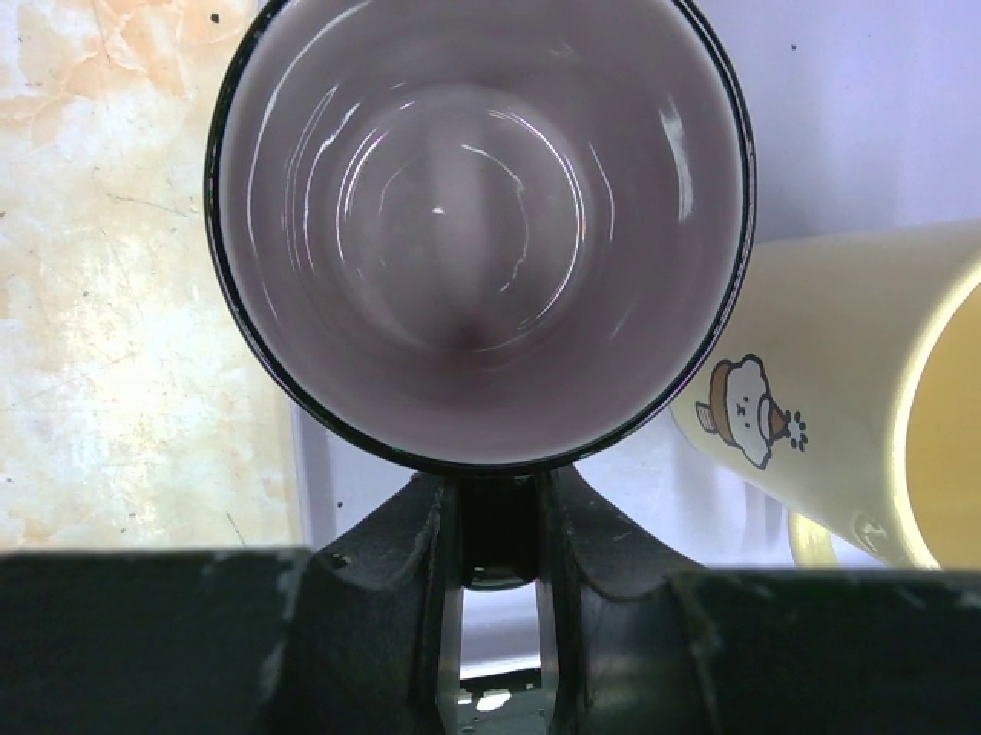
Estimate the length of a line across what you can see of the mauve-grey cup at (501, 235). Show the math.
Real size ≈ 8.3 cm
Opposite edges: (210, 235), (750, 235)
Apparent size = 750 - 210 = 540 px
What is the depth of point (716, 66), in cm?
9.2
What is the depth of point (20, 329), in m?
0.166
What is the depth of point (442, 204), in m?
0.132
